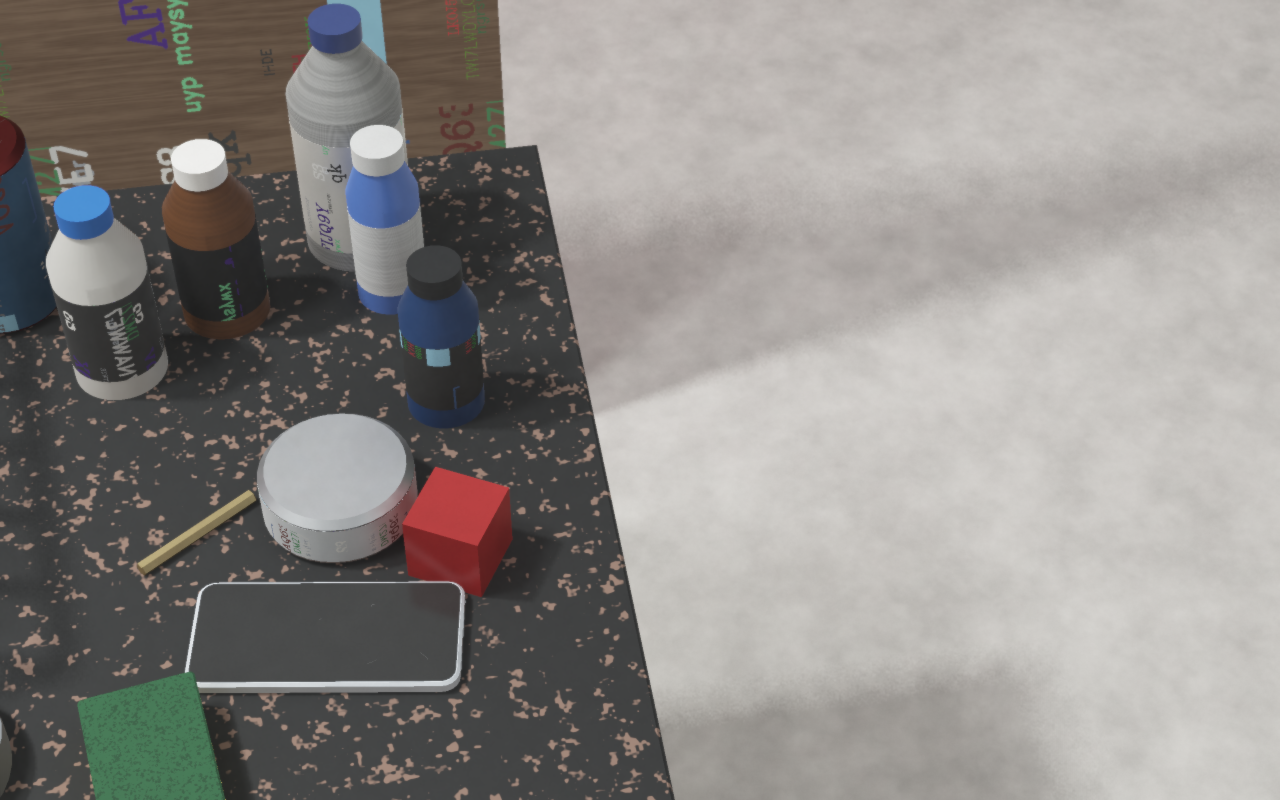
Query: is the point at (x=181, y=271) closer than 0.8 metres to the camera
Return a boolean.
Result: False
Query: Work out how far the bottle seen at (x=214, y=244) is from the camera's viewpoint. Round it. Use a full sentence.
Result: Relative to the camera, the bottle seen at (x=214, y=244) sits at a depth of 1.2 metres.
Query: From this vantage point, how far off is the point at (x=468, y=703)? Round it. Use a full sentence.
Result: The camera's distance to the point at (x=468, y=703) comes out to 1.1 metres.
Query: The point at (x=181, y=271) is how far from the point at (x=867, y=377)? Round it. Use a full sentence.
Result: The point at (x=867, y=377) and the point at (x=181, y=271) sit about 1.1 metres from each other.
Query: Roughly how far is the point at (x=1104, y=43) from the bottle seen at (x=214, y=244) in the actual scene? Round it. Use a full sentence.
Result: A straight line from the point at (x=1104, y=43) to the bottle seen at (x=214, y=244) would be 1.6 metres long.
Query: Estimate how far from the lens the point at (x=1104, y=43) is. Round it. Use a full sentence.
Result: The depth of the point at (x=1104, y=43) is 2.6 metres.
Query: Can you tell how far the point at (x=280, y=101) is from the camera? Round it. Use a full sentence.
Result: From the look of it, the point at (x=280, y=101) is 1.8 metres from the camera.
Query: what depth is the point at (x=129, y=200) at
Round it. Use a full sentence.
Result: Seen from the camera, the point at (x=129, y=200) lies at a depth of 1.4 metres.
